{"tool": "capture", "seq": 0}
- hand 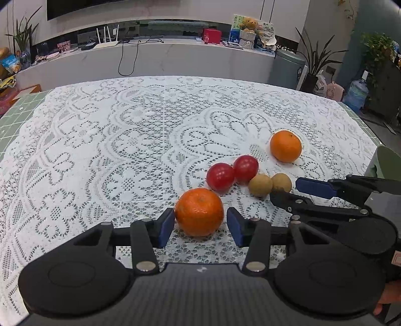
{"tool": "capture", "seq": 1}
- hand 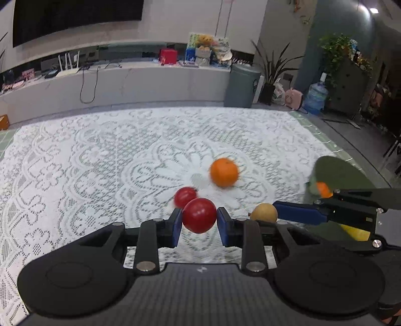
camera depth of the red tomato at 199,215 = 5.7 in
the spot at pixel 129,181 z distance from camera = 11.0 in
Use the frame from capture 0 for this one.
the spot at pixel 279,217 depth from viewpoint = 7.6 in
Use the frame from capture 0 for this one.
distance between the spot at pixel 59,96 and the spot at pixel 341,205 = 23.8 in
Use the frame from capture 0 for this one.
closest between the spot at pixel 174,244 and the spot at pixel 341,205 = the spot at pixel 174,244
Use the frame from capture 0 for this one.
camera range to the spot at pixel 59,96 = 13.0 in
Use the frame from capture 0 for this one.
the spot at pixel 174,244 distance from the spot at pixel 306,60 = 81.2 in
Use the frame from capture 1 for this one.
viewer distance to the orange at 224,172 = 11.1 in
